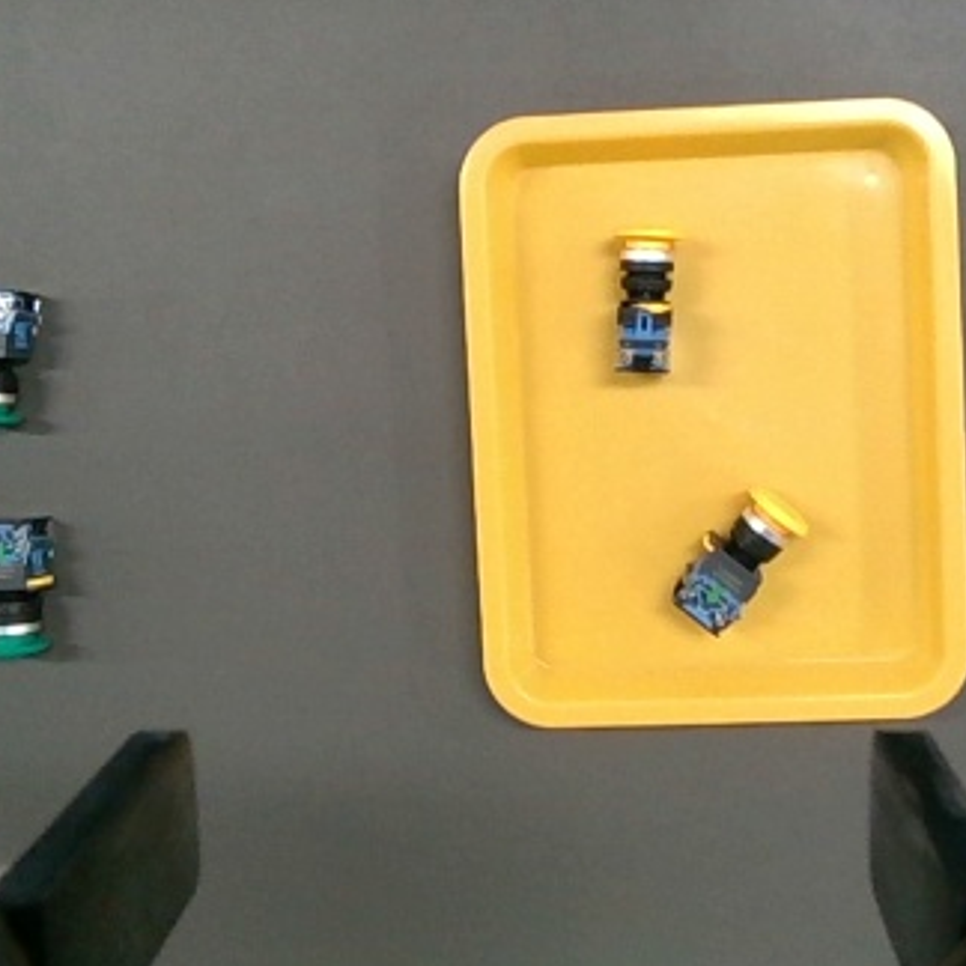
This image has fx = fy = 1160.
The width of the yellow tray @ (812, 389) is 10.4 inches.
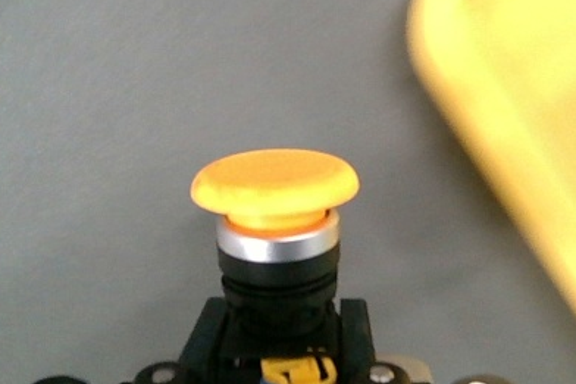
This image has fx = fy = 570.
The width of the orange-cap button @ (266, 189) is 1.5 inches.
